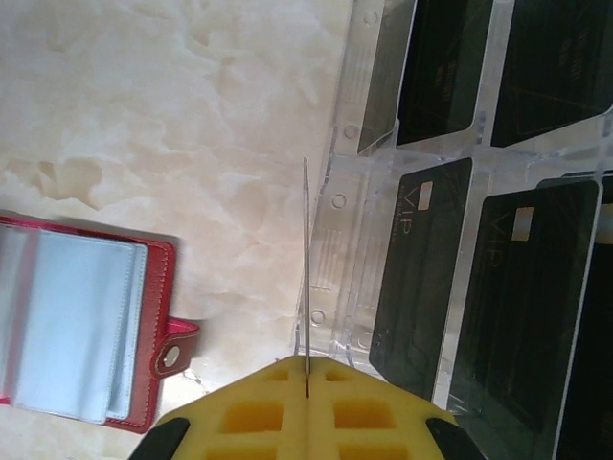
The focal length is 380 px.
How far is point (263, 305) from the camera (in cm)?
20.1
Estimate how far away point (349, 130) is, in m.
0.199
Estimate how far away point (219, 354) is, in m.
0.203
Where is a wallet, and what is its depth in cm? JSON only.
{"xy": [90, 337], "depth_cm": 20.3}
